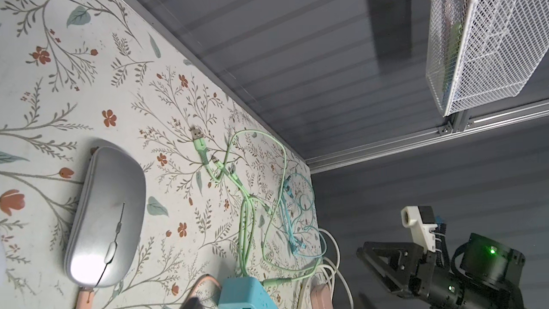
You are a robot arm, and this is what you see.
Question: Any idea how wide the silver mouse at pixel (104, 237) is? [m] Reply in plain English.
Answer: The width of the silver mouse at pixel (104, 237) is 0.054 metres.

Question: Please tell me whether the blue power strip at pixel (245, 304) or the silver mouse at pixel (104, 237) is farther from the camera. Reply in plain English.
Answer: Comparing the silver mouse at pixel (104, 237) and the blue power strip at pixel (245, 304), the more distant object is the blue power strip.

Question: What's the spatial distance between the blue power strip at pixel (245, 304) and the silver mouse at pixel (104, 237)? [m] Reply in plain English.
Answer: The distance from the blue power strip at pixel (245, 304) to the silver mouse at pixel (104, 237) is 0.187 metres.

